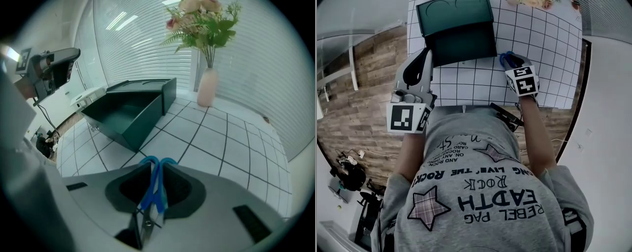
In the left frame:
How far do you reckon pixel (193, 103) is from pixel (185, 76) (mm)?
around 227 millimeters

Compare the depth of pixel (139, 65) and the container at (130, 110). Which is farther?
pixel (139, 65)

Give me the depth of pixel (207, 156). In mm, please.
around 113 millimeters

